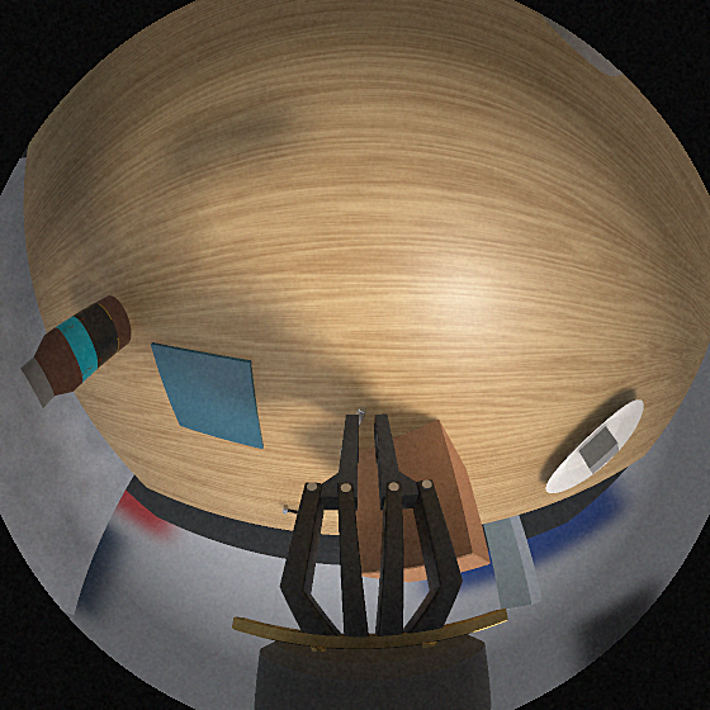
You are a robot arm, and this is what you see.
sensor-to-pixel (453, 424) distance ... 0.160 meters
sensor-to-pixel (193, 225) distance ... 0.095 meters
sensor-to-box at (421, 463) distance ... 0.137 meters
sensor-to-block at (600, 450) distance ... 0.159 meters
